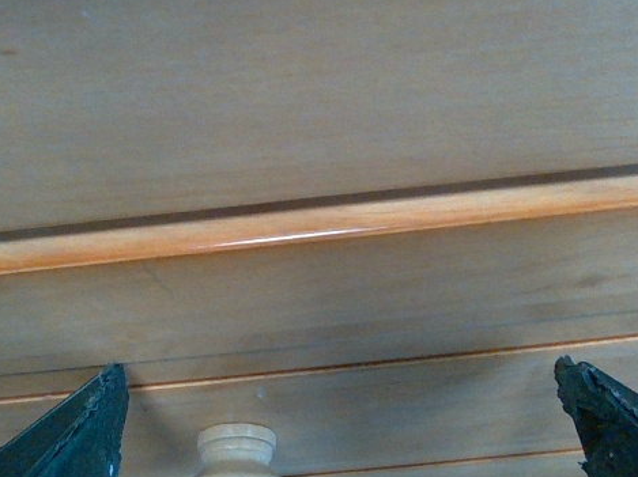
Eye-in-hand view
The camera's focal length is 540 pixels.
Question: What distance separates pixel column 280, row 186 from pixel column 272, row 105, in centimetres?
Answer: 1.1cm or so.

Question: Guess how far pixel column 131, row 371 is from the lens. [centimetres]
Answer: Somewhere near 9.5cm.

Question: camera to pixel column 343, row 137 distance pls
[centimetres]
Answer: It's about 6.5cm away.

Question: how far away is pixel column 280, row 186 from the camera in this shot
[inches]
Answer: Its depth is about 2.7in.

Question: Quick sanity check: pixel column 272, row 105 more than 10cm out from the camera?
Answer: No

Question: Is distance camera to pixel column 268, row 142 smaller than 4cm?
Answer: No

